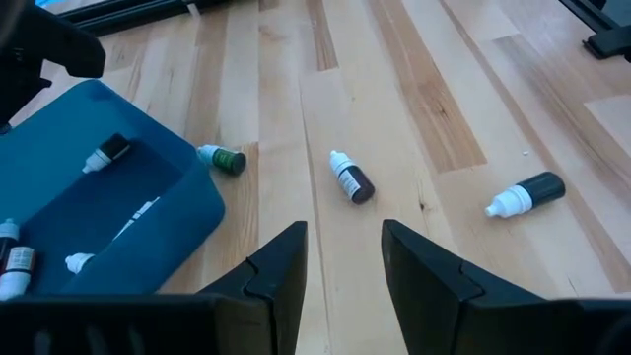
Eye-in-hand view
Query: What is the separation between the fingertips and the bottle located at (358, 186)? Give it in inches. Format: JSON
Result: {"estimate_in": 5}
